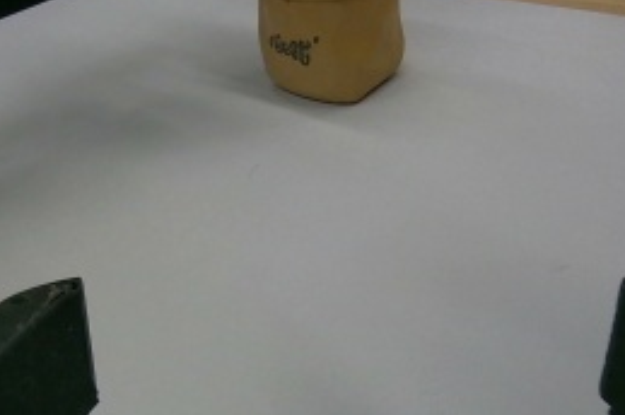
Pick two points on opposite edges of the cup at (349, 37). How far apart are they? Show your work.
Actual span ≈ 8.1 cm
Opposite edges: (259, 37), (401, 37)
Apparent span = 401 - 259 = 142 px
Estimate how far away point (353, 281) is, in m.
0.20
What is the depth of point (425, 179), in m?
0.24
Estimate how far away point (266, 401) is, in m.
0.17
